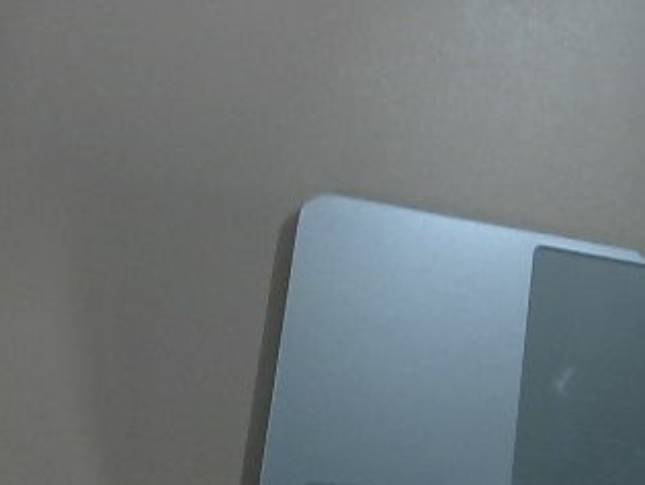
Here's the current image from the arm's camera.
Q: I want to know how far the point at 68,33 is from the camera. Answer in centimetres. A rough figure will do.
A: approx. 31 cm
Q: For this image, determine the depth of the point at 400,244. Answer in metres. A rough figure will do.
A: approx. 0.32 m
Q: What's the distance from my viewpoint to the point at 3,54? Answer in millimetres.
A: approx. 302 mm
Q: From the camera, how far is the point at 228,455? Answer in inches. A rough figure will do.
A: approx. 12 in
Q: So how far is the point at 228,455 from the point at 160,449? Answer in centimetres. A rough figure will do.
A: approx. 2 cm
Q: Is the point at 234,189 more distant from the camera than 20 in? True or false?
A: false
